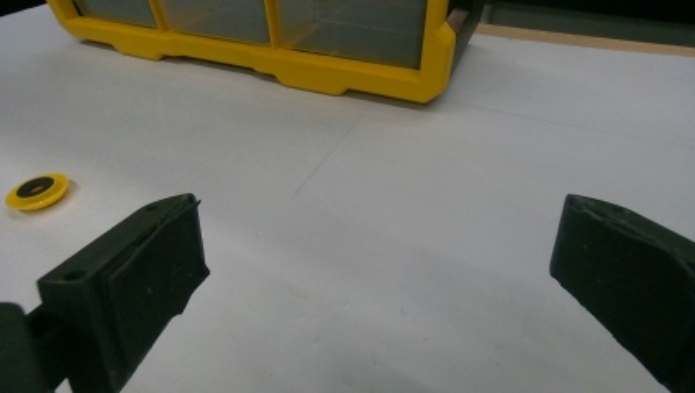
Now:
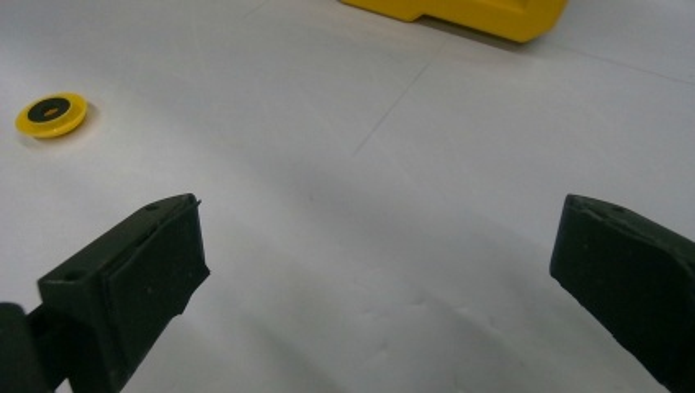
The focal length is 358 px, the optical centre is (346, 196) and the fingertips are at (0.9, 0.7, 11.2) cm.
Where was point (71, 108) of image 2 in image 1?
[54, 185]
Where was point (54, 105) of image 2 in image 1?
[40, 183]
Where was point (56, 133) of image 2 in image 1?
[41, 205]
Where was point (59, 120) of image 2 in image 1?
[44, 194]
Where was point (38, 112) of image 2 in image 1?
[26, 189]
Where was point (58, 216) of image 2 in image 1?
[40, 271]
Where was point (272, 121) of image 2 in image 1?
[225, 180]
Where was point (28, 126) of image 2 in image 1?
[16, 202]
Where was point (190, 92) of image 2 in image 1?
[157, 164]
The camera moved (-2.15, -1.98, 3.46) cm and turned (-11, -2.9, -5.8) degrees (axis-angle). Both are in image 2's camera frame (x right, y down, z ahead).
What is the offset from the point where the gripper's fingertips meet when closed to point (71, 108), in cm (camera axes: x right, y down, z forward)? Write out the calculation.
Same point in image 1: (54, 185)
Lens distortion: small
With the camera's turn undone = (54, 185) rotated by (11, 2.9, 5.8) degrees = (80, 88)
Disparity in y = 88 − 108 = -20 px
Pixels from centre = 88 − 196 = -108 px
Depth = (focal length × move down − pixels from centre × move ahead) / disparity = (358 × (-1.98) − (-108) × 3.46) / (-20) = (-708.84 − (-373.68)) / (-20) = -335.16 / (-20) = 16.8 cm
Right of the camera ≈ -13.1 cm
Down from the camera ≈ -4.2 cm
Offset = (right, down, depth) − fingertips = (-13.1, -4.2, 16.8) − (0.9, 0.7, 11.2) = (-14.0, -4.9, 5.6) cm
Would the fingertips close on that exact spot? no
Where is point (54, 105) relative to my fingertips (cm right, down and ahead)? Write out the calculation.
Same point in image 1: (40, 183)
Lens distortion: small
With the camera's turn undone = (40, 183) rotated by (11, 2.9, 5.8) degrees = (67, 85)
Disparity in y = 85 − 105 = -20 px
Pixels from centre = 85 − 196 = -111 px
Depth = (focal length × move down − pixels from centre × move ahead) / disparity = (358 × (-1.98) − (-111) × 3.46) / (-20) = (-708.84 − (-384.06)) / (-20) = -324.78 / (-20) = 16.2 cm
Right of the camera ≈ -13.4 cm
Down from the camera ≈ -4.2 cm
Offset = (right, down, depth) − fingertips = (-13.4, -4.2, 16.2) − (0.9, 0.7, 11.2) = (-14.3, -4.9, 5.0) cm
Would the fingertips close on that exact spot? no
